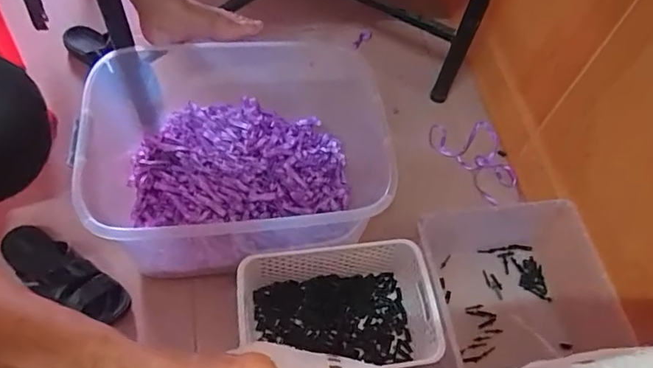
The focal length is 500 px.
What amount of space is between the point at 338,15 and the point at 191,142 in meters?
0.494

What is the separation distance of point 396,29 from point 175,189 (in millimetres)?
664

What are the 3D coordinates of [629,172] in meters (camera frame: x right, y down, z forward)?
(0.514, -0.020, 0.829)

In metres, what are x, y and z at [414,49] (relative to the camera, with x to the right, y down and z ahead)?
(0.214, -0.325, 1.199)

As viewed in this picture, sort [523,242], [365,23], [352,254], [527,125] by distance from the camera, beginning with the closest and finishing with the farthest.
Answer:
[352,254] → [523,242] → [527,125] → [365,23]

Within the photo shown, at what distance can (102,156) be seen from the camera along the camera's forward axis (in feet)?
2.956

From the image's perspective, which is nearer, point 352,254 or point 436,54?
point 352,254

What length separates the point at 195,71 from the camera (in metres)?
1.010

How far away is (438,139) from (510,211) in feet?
0.822

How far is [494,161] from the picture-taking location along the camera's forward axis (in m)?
1.072

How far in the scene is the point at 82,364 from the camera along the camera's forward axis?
28.9 centimetres

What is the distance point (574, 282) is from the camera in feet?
2.850

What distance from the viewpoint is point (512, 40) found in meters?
1.039

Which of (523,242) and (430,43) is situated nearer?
(523,242)

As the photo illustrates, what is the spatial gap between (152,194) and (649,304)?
820mm

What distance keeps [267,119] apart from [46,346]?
2.308 feet

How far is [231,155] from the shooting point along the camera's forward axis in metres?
0.889

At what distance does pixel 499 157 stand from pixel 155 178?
0.712m

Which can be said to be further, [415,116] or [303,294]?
[415,116]

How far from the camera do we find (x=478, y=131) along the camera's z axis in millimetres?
1100

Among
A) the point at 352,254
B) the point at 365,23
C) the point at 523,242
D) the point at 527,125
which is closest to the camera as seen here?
the point at 352,254

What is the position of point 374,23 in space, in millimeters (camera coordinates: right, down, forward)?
(113, -373, 1157)

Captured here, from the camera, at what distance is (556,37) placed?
3.088 ft
